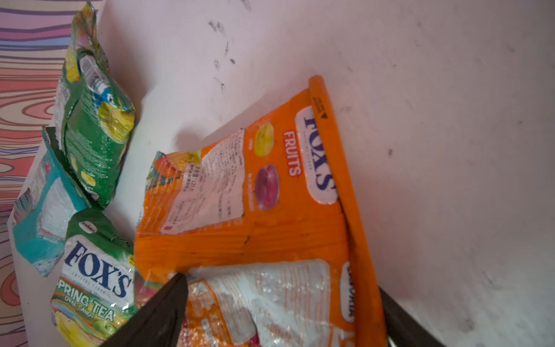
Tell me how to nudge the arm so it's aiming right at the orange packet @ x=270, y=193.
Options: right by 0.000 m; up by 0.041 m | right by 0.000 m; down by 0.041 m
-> right by 0.000 m; up by 0.041 m
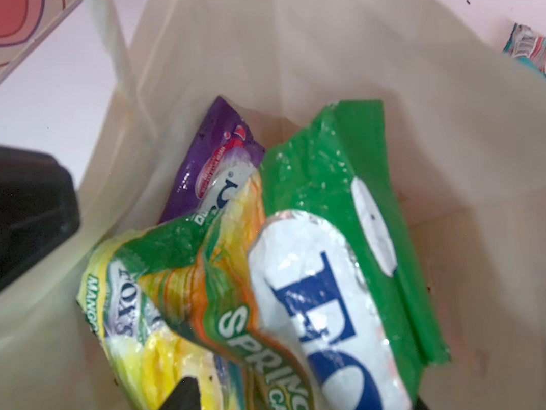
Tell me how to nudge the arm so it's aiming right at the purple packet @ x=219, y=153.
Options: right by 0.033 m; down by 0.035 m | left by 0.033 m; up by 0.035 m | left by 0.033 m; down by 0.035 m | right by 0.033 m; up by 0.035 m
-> left by 0.033 m; up by 0.035 m
